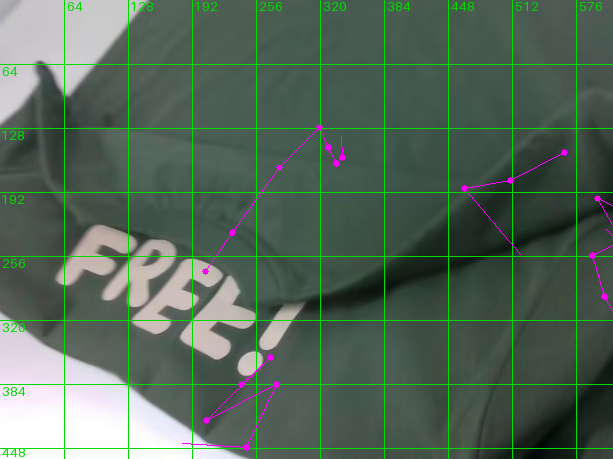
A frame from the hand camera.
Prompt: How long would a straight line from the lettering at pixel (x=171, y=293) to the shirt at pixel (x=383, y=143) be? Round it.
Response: about 15 cm

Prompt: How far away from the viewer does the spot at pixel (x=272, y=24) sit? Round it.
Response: about 47 cm

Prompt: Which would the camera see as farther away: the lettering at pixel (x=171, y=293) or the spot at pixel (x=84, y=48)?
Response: the spot at pixel (x=84, y=48)

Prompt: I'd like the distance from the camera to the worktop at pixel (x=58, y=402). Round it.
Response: about 34 cm

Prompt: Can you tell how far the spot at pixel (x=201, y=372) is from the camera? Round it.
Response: about 30 cm

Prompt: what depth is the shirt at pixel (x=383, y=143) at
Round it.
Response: about 34 cm

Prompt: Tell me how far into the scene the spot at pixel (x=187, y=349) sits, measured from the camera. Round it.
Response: about 32 cm

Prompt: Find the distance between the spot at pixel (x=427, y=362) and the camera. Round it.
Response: about 25 cm

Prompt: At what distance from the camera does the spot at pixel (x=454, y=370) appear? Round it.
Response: about 24 cm

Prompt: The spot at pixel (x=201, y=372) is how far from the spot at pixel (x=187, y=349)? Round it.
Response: about 2 cm

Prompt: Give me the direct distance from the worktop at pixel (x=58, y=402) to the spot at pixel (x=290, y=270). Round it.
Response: about 16 cm

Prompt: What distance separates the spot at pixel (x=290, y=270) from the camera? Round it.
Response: about 31 cm

